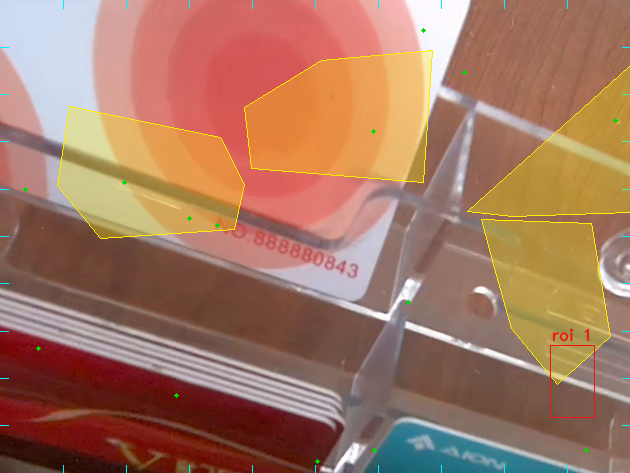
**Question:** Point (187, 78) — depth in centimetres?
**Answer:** 10.0 cm

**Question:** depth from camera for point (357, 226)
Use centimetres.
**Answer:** 10.4 cm

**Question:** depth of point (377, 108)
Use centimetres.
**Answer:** 9.8 cm

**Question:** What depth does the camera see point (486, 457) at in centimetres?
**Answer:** 9.5 cm

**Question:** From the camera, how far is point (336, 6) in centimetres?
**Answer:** 9.4 cm

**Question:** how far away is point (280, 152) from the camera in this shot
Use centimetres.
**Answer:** 10.2 cm

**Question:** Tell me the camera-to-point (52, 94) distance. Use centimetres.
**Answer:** 10.3 cm

